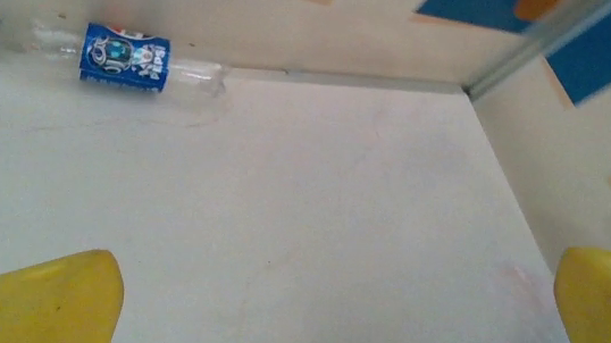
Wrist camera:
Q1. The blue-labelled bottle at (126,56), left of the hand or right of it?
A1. left

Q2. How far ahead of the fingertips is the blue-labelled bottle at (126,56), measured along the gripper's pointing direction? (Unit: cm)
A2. 34 cm

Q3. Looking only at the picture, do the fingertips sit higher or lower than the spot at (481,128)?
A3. lower

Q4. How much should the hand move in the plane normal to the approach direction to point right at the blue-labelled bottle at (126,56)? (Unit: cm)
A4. left by 20 cm, down by 7 cm

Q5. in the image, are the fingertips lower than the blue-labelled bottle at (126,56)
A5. yes

